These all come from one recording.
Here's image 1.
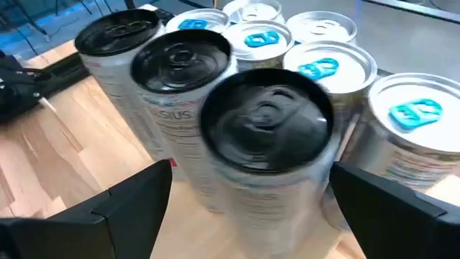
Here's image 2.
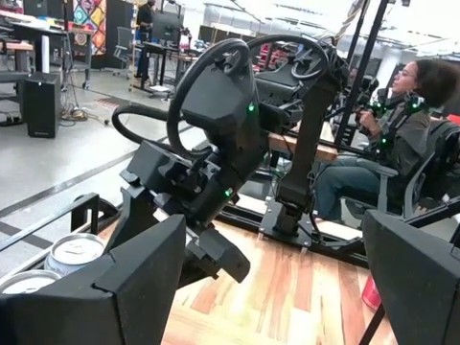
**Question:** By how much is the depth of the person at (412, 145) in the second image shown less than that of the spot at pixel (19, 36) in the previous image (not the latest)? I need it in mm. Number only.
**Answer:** 744

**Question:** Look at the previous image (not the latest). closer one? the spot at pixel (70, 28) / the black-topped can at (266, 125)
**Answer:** black-topped can at (266, 125)

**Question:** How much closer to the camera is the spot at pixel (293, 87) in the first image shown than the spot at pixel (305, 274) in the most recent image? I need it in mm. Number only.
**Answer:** 547

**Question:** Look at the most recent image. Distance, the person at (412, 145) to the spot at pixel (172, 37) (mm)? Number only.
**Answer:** 4550

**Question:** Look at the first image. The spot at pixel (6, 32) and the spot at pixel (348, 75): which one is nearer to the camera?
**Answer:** spot at pixel (348, 75)

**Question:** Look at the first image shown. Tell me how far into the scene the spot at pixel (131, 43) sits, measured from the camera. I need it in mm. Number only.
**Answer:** 141

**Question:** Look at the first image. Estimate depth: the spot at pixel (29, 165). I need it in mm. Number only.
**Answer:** 342

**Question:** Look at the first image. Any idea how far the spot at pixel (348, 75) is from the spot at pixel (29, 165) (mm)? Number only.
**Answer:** 434

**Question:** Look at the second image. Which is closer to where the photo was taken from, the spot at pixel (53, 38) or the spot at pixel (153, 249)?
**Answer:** spot at pixel (153, 249)

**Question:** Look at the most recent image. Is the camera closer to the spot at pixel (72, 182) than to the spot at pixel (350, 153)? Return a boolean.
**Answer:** false

